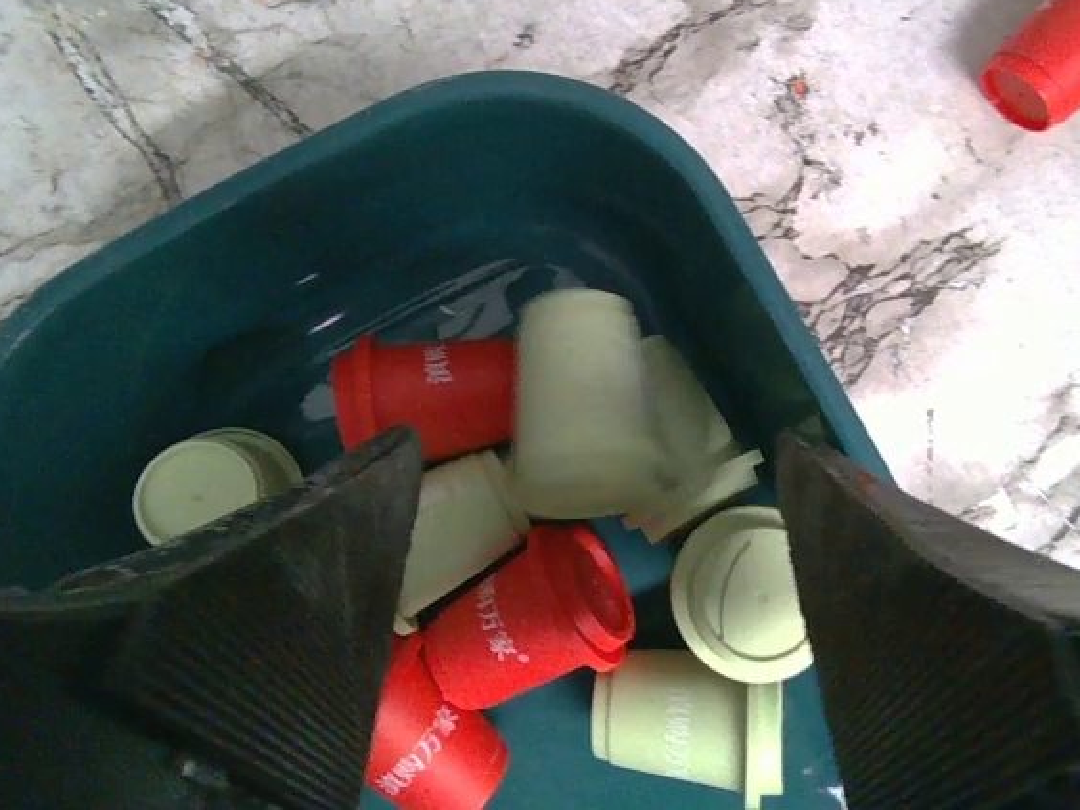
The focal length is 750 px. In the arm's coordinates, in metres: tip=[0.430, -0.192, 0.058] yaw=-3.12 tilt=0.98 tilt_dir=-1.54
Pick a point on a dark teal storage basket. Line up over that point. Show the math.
Dark teal storage basket: at (207, 320)
Spot straight below the gripper: (574, 442)
Offset right in the image ~ -0.088 m
Offset up in the image ~ 0.029 m
Image right, in the arm's axes = (cos(yaw), sin(yaw)) = (cos(-3.12), sin(-3.12)) = (-1.000, -0.022)
Image up, in the arm's axes = (-sin(yaw), cos(yaw)) = (0.022, -1.000)
Move = offset right * image right + offset up * image up = -0.088 * (-1.000, -0.022) + 0.029 * (0.022, -1.000) = (0.089, -0.027) m
Target = tip + move = (0.430, -0.192) + (0.089, -0.027) = (0.519, -0.219) m
Distance to move = sqrt(0.089**2 + (-0.027)**2) = 0.093 m
Lined up before moving (within 0.02 m)? 0.093 >= 0.02, so no
